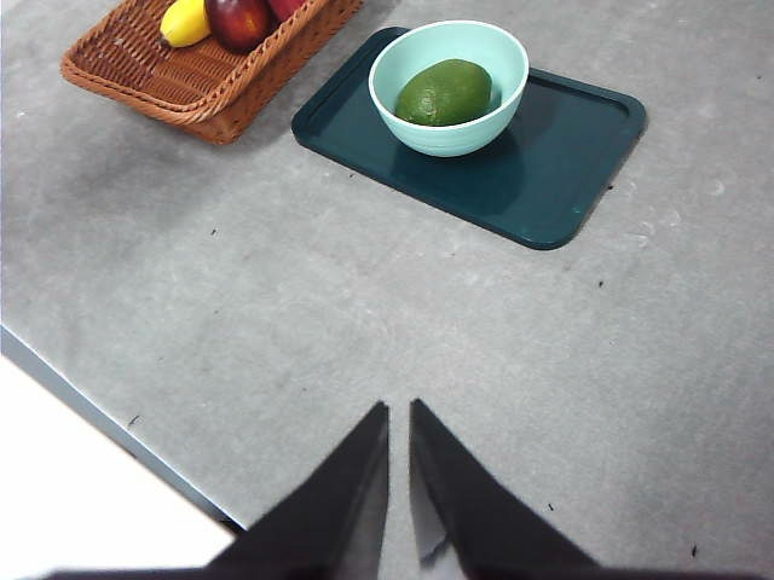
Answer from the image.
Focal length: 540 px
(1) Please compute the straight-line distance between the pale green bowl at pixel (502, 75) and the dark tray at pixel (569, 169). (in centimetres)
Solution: I get 9.1 centimetres.
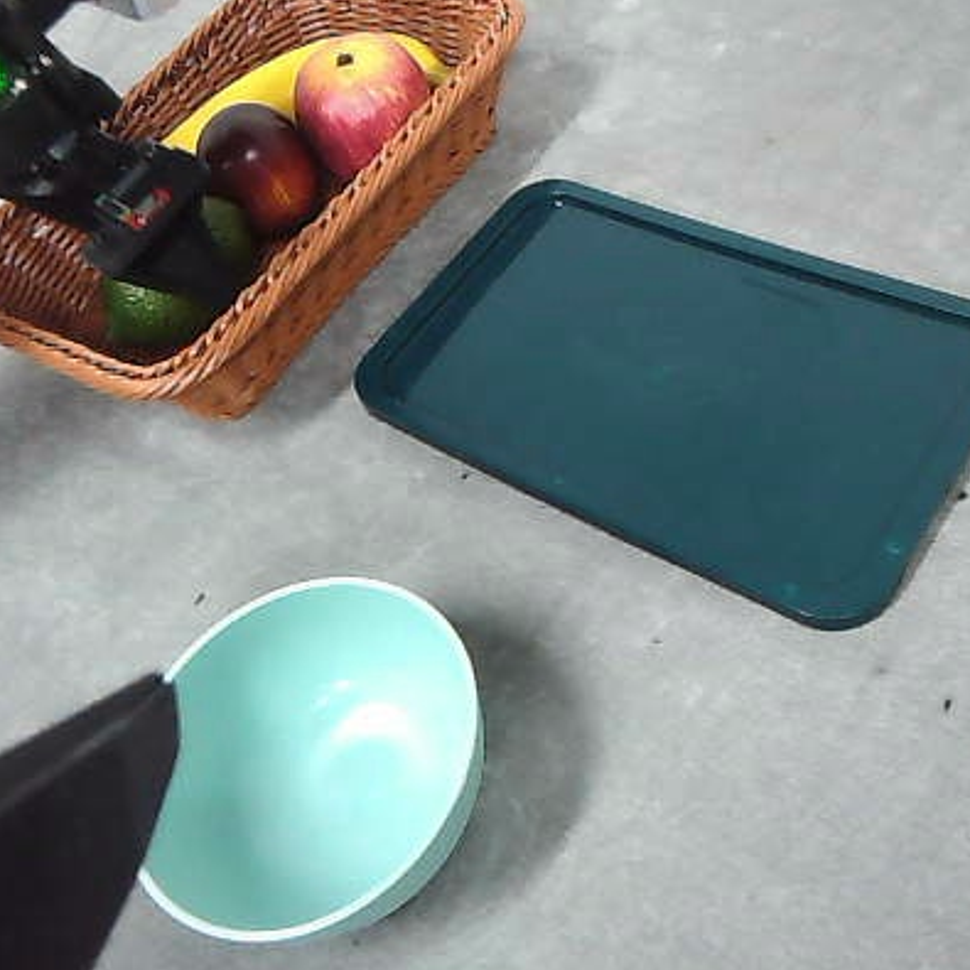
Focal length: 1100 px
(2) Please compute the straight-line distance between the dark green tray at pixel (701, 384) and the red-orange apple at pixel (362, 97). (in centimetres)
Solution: I get 22.0 centimetres.
